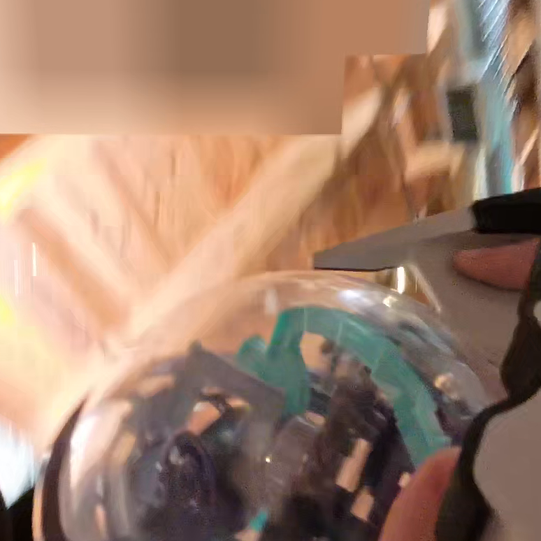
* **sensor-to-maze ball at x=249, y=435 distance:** 158 mm
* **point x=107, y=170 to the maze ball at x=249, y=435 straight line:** 2882 mm
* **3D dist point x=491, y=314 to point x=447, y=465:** 85 mm
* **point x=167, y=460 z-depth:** 157 mm
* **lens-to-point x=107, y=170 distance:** 2854 mm
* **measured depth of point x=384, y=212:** 4979 mm
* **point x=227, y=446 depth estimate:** 157 mm
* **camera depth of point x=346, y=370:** 168 mm
